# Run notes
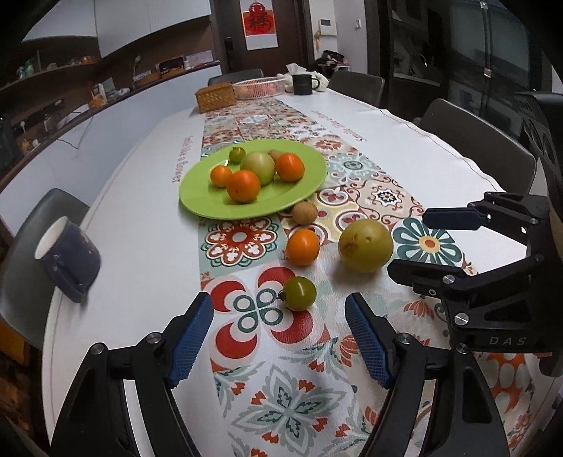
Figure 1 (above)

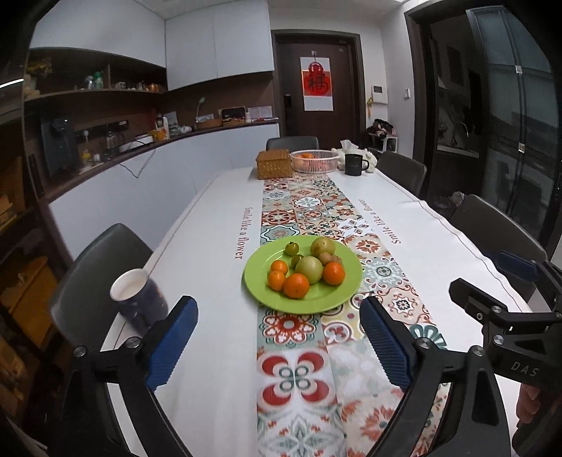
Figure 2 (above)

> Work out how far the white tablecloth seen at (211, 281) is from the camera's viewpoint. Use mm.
around 411 mm
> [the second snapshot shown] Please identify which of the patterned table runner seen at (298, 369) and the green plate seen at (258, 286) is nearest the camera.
the patterned table runner
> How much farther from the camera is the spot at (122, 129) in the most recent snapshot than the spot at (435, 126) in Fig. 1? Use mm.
840 mm
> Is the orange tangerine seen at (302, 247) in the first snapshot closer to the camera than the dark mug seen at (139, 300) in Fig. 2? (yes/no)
yes
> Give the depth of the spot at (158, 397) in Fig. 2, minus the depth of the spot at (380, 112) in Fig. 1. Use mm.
-348 mm
